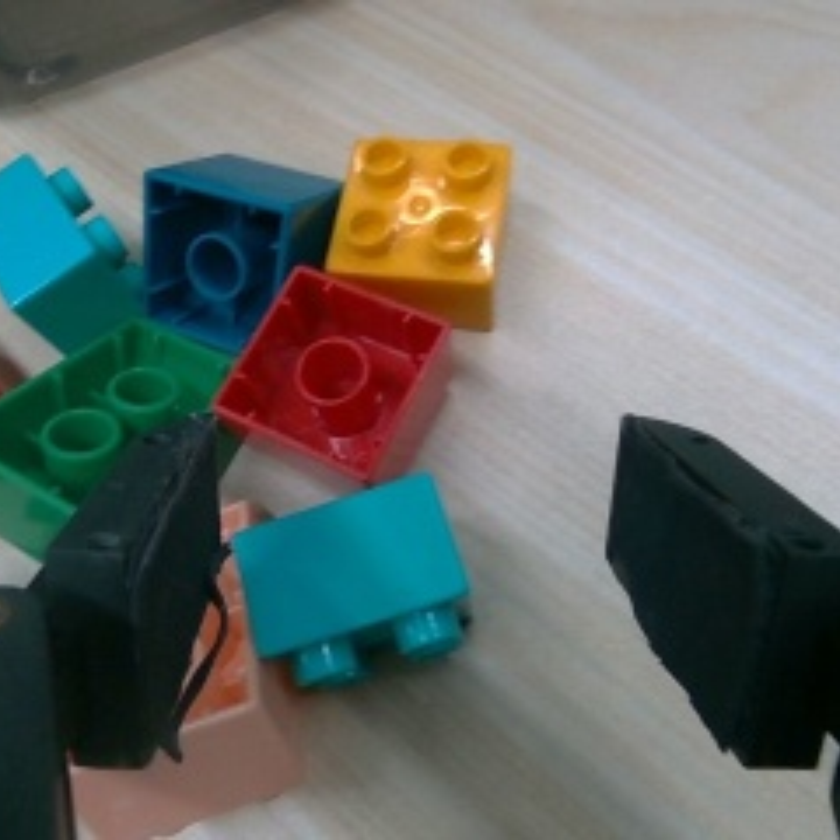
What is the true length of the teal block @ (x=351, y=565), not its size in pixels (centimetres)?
Approximately 3.2 centimetres.
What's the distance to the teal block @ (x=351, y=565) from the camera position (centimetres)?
Approximately 11.6 centimetres.
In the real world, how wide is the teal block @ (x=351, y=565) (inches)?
Approximately 0.9 inches.
